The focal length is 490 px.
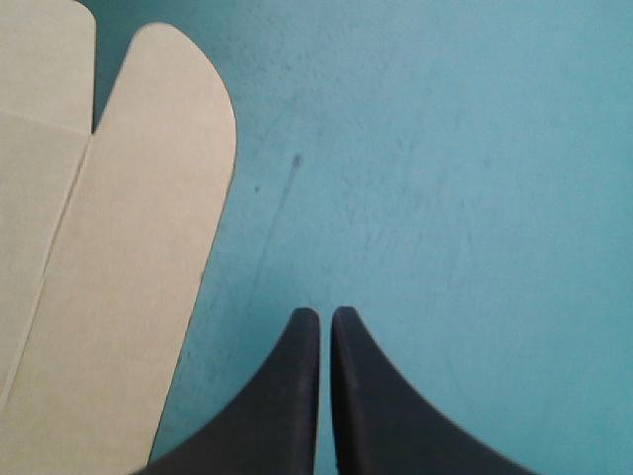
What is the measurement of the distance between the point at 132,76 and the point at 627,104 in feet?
1.319

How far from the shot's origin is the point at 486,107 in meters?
0.401

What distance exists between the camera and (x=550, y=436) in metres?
0.366

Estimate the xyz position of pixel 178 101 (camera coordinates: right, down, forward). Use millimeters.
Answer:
(-98, -81, 352)

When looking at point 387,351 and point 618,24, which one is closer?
point 387,351

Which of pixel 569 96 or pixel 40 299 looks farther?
pixel 569 96

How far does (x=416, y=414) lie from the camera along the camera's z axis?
75 mm

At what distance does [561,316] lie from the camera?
381 mm

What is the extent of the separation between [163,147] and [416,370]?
0.242m

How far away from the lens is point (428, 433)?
6.9 cm

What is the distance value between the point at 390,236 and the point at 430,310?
6.3 centimetres

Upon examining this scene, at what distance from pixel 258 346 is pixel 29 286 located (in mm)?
160

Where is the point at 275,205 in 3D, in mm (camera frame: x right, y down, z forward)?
(-30, -7, 365)

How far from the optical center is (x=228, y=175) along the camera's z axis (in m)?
0.353

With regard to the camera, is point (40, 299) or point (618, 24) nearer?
point (40, 299)

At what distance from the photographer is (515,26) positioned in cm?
41.7

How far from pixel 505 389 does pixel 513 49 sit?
10.75 inches

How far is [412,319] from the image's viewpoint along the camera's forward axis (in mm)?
365

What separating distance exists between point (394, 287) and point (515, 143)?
0.512 feet

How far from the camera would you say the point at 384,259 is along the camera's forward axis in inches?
14.54

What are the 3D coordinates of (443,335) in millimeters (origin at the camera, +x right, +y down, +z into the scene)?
(96, 91, 366)
